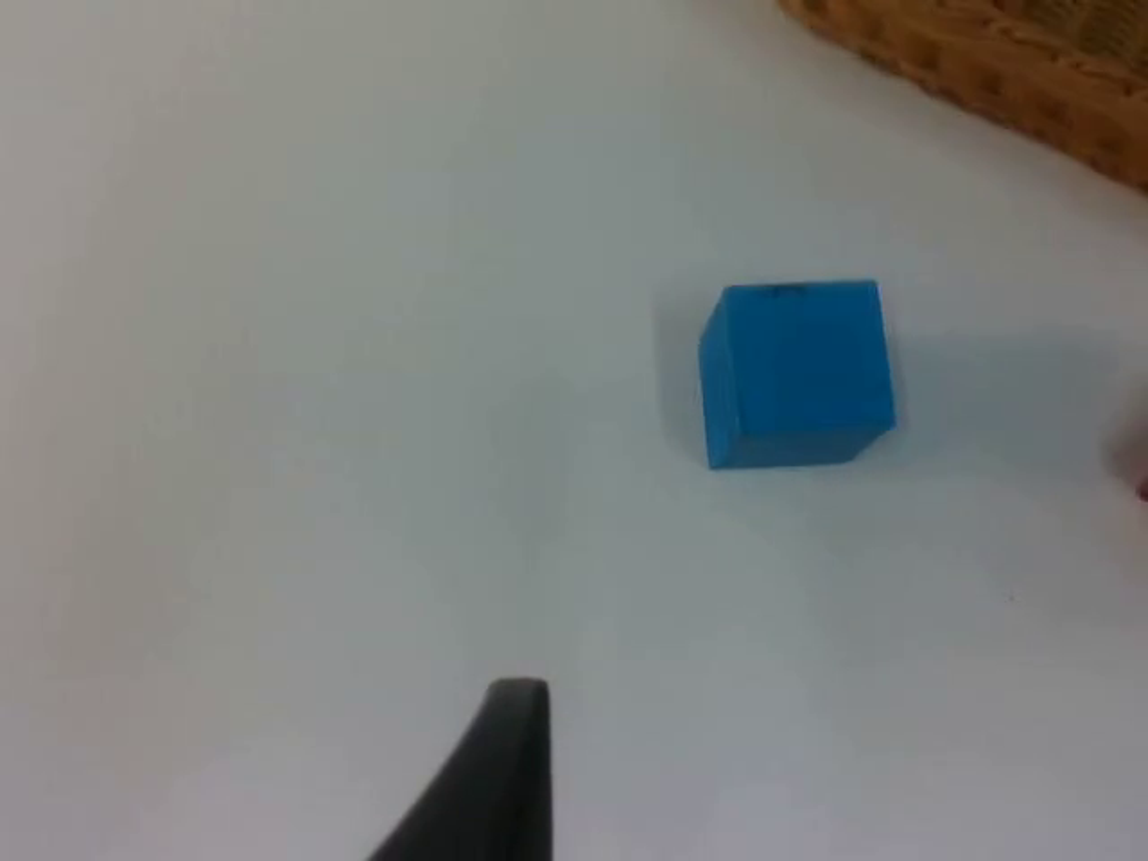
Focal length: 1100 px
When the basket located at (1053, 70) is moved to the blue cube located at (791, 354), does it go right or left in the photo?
Left
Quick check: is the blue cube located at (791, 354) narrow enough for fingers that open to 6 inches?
Yes
